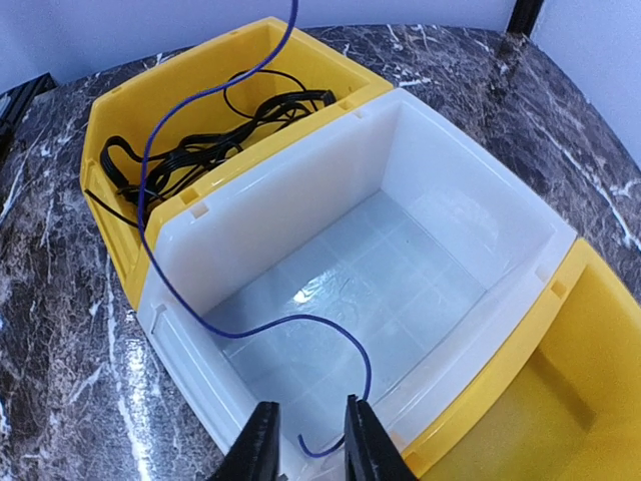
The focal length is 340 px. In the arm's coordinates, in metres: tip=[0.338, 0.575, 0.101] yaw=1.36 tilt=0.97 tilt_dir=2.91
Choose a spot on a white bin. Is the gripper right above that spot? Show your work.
White bin: at (384, 225)
Going straight down, the gripper lands at: (310, 418)
Error right in the picture ≈ 0.048 m
Error up in the picture ≈ 0.115 m
Picture right, in the arm's axes = (cos(yaw), sin(yaw)) = (cos(1.36), sin(1.36)) = (0.209, 0.978)
Picture up, in the arm's axes = (-sin(yaw), cos(yaw)) = (-0.978, 0.209)
Move = error right × picture right + error up × picture up = 0.048 × (0.209, 0.978) + 0.115 × (-0.978, 0.209) = (-0.102, 0.071) m
Goal = tip + move = (0.338, 0.575) + (-0.102, 0.071) = (0.236, 0.646) m
Distance to move = √((-0.102)² + 0.071²) = 0.124 m
Lined up (within 0.02 m)? 0.124 ≥ 0.02, so no
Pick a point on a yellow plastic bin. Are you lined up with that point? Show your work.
Yellow plastic bin: at (130, 110)
Going straight down, the gripper lands at: (310, 418)
Error right in the picture ≈ -0.115 m
Error up in the picture ≈ 0.165 m
Picture right, in the arm's axes = (cos(yaw), sin(yaw)) = (cos(1.36), sin(1.36)) = (0.209, 0.978)
Picture up, in the arm's axes = (-sin(yaw), cos(yaw)) = (-0.978, 0.209)
Move = error right × picture right + error up × picture up = -0.115 × (0.209, 0.978) + 0.165 × (-0.978, 0.209) = (-0.185, -0.078) m
Goal = tip + move = (0.338, 0.575) + (-0.185, -0.078) = (0.153, 0.497) m
Distance to move = √((-0.185)² + (-0.078)²) = 0.201 m
Lined up (within 0.02 m)? 0.201 ≥ 0.02, so no
